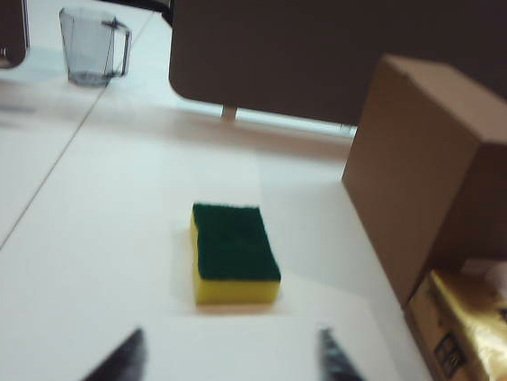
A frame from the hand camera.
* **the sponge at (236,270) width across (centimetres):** 6.8
